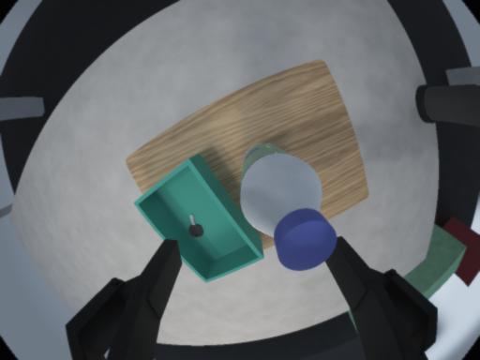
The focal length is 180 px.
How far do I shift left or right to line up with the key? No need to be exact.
Left by 9 cm
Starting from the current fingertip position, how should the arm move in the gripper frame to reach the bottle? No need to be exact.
Right by 1 cm, up by 4 cm and forward by 0 cm
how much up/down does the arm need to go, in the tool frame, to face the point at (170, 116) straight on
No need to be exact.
Up by 10 cm
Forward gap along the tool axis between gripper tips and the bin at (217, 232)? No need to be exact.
17 cm
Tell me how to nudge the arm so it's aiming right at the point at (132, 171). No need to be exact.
Left by 20 cm and up by 1 cm
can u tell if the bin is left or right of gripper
Left
